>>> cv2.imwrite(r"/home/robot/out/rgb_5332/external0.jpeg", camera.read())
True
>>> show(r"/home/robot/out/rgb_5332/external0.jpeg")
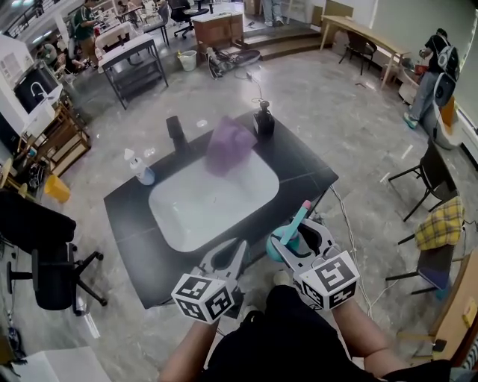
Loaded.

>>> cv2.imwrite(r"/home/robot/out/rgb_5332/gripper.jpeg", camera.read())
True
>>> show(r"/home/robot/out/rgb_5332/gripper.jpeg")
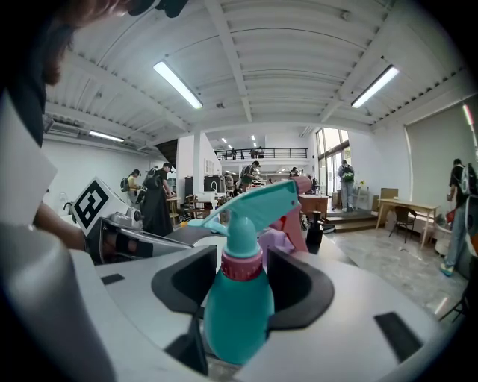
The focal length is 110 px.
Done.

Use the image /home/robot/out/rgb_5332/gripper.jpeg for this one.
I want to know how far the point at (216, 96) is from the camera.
1.91 metres

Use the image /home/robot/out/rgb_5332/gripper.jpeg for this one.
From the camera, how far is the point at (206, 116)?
2.62 metres

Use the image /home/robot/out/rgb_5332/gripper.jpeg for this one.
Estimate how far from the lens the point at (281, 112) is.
2.45 metres

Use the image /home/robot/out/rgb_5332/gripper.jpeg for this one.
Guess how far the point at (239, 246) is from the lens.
0.08 metres

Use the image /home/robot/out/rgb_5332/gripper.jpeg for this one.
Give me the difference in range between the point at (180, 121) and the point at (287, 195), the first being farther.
2.50 metres

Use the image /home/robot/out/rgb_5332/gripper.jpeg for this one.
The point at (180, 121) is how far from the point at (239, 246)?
3.59 metres

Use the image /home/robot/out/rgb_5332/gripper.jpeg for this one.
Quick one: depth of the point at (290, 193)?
0.09 metres

